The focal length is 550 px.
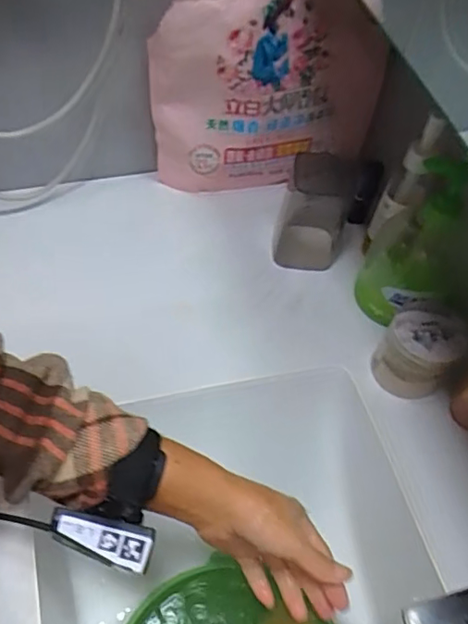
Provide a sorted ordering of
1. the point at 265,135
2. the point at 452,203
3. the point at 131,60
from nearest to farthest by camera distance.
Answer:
1. the point at 452,203
2. the point at 131,60
3. the point at 265,135

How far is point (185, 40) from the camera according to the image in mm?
530

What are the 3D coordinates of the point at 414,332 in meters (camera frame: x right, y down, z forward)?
(0.152, 0.020, 0.486)

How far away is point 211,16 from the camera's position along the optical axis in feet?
1.702

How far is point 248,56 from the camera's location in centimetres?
55.2

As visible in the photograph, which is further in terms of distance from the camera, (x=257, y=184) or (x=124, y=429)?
(x=257, y=184)

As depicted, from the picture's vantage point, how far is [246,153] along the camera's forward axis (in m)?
0.625

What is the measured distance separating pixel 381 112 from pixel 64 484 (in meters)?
0.535

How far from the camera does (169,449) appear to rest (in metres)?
0.367

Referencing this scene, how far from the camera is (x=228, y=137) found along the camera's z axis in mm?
610

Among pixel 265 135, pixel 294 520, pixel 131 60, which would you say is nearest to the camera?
pixel 294 520

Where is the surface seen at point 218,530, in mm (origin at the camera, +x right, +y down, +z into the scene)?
(-11, 154, 376)

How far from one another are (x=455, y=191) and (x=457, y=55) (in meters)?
0.213

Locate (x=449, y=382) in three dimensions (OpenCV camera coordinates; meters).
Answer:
(0.186, 0.064, 0.494)

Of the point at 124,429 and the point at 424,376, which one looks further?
the point at 424,376

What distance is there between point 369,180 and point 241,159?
0.137m

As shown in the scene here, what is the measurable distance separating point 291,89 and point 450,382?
32.4cm

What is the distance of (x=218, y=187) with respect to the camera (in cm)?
66.6

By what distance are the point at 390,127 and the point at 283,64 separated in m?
0.170

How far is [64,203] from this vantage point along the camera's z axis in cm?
63.7

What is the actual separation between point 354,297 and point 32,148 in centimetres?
36.0

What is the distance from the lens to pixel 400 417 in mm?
511

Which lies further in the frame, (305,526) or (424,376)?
(424,376)
